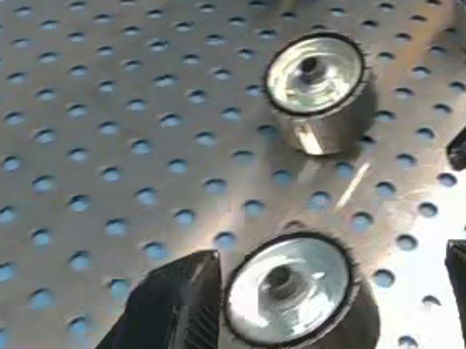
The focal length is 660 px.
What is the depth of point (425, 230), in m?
0.21
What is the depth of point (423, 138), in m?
0.24
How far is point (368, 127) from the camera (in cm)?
22.4
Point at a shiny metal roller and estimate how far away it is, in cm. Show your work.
Pixel: (317, 80)
Opposite edges: (301, 36), (344, 148)
Apparent size = √((344 − 301)² + (148 − 36)²) = 120 px
Actual size ≈ 4.2 cm
Depth = focal length × actual size / apparent size = 660 × 4.2 / 120 = 23.1 cm
